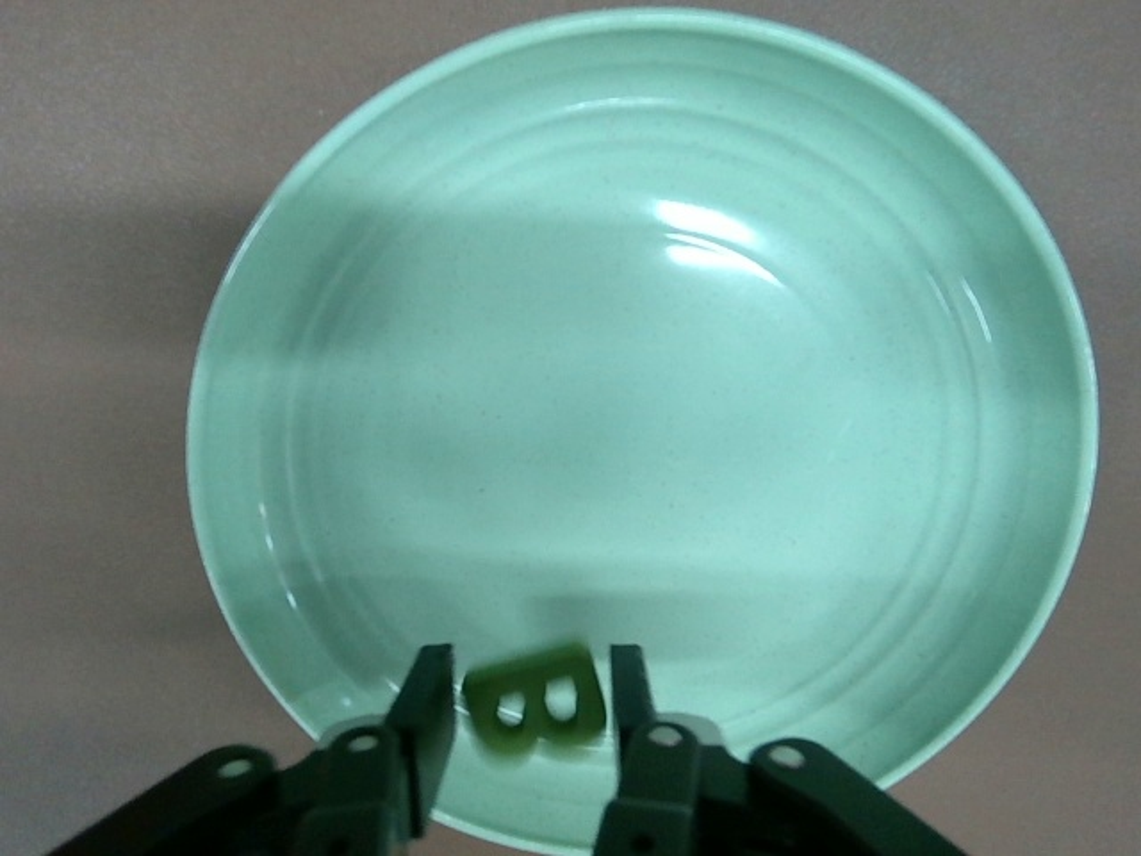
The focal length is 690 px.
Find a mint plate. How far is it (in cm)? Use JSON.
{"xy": [714, 446], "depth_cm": 16.6}
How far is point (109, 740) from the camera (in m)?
0.200
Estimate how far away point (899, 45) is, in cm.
14.6
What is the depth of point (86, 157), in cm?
15.4
